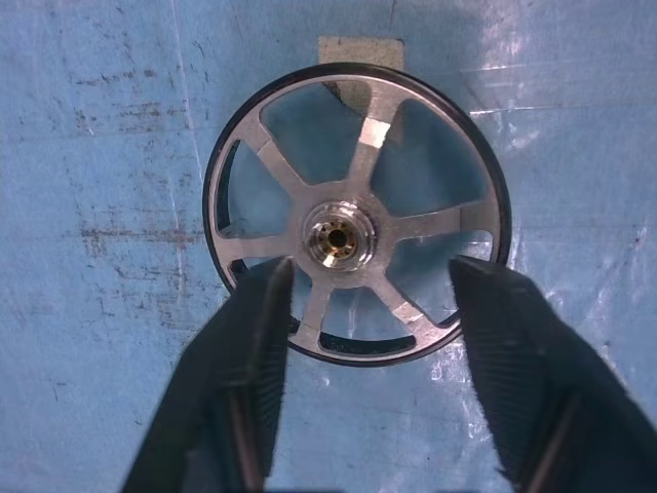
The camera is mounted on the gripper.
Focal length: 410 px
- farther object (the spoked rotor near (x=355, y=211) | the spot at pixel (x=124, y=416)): The spot at pixel (x=124, y=416)
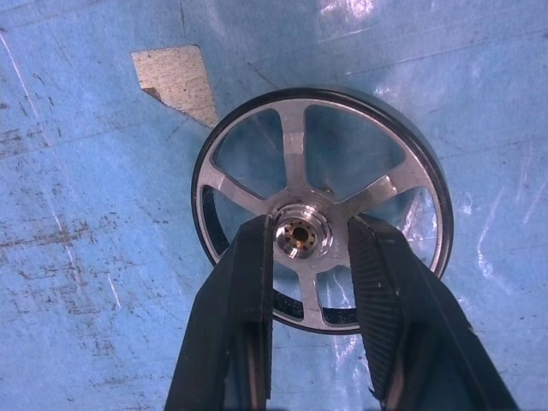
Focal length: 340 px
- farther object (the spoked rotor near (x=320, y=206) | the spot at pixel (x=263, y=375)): The spoked rotor near (x=320, y=206)
